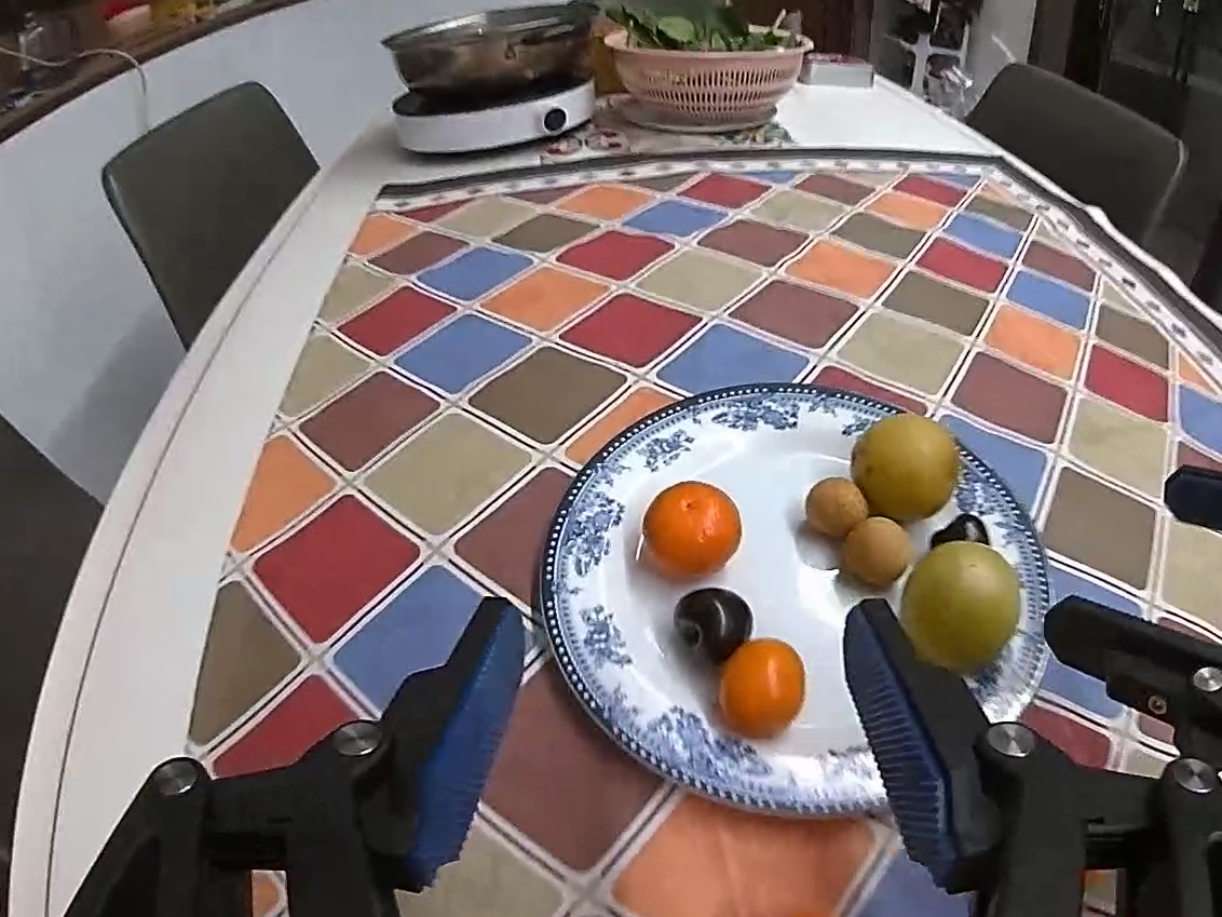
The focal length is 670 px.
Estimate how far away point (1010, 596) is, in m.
0.22
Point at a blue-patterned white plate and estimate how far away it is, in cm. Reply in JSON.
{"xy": [754, 442], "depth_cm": 33.0}
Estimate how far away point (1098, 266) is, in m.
0.51
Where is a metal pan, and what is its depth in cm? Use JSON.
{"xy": [496, 52], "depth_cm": 59.7}
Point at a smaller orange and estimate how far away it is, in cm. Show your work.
Location: (693, 520)
Endpoints: (643, 538), (739, 519)
Size in pixels = √((739 - 643)² + (538 - 519)²) = 98 px
True size ≈ 3.9 cm
Distance = focal length · true size / size in pixels = 670 · 3.9 / 98 = 26.7 cm
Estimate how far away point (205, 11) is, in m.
1.17
